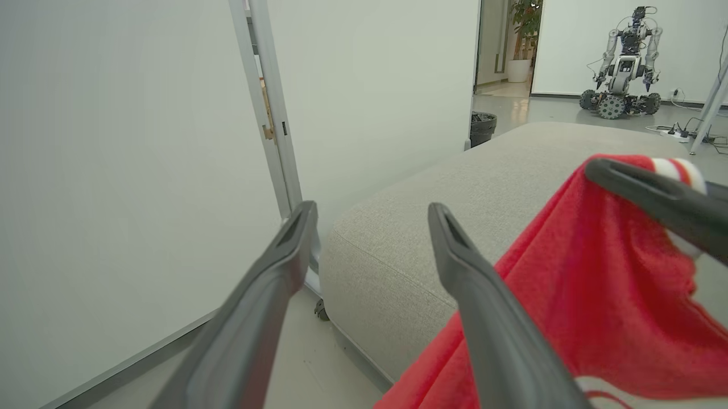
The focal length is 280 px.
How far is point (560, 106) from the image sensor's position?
10.450 ft

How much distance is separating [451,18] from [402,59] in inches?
12.81

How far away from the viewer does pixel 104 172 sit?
1.587ft

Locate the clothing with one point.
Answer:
(596, 273)

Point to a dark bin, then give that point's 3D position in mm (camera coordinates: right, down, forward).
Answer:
(482,128), at (585, -332, 1393)

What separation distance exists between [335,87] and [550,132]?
29.81 inches

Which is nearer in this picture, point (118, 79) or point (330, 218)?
point (118, 79)

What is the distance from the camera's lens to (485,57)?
411.0 centimetres

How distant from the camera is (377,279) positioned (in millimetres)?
441

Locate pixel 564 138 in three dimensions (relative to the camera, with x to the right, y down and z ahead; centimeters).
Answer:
(62.6, -17.5, 86.7)

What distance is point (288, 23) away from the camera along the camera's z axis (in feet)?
2.111

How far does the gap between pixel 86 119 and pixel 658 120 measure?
370.0 centimetres

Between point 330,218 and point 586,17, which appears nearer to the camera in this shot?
point 330,218

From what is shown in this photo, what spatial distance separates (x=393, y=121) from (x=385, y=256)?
63.7 centimetres

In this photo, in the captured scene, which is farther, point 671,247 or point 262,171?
point 262,171

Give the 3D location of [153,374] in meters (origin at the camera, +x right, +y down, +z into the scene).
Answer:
(-0.498, 0.424, 0.627)

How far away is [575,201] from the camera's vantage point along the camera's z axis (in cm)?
11.8

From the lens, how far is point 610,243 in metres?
0.113

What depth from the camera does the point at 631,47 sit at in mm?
2491
